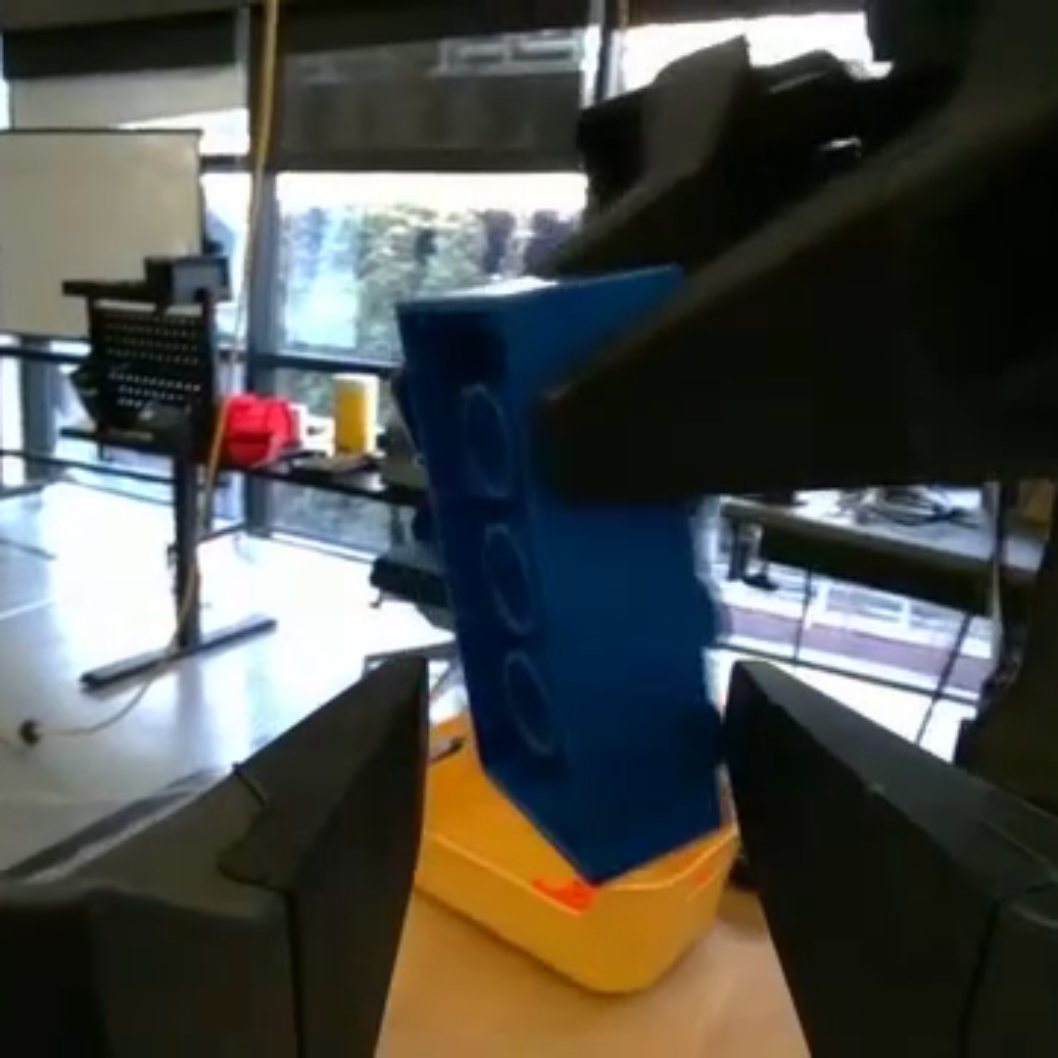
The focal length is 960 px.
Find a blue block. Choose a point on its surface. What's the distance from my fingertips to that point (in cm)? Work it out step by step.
Where the fingertips would meet: pixel (581, 705), depth ~ 11.0 cm
Blue block: pixel (574, 583), depth ~ 9.8 cm
Forward = object depth - fingertip depth = 9.8 - 11.0 = -1.2 cm
Right of the fingertips ~ -0.2 cm
Down from the fingertips ~ -1.4 cm
Distance = sqrt(forward**2 + right**2 + down**2) = sqrt((-1.2)**2 + (-0.2)**2 + (-1.4)**2) = 1.9 cm
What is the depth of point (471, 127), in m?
3.181
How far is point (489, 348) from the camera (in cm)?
9.5
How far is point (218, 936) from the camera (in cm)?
4.8
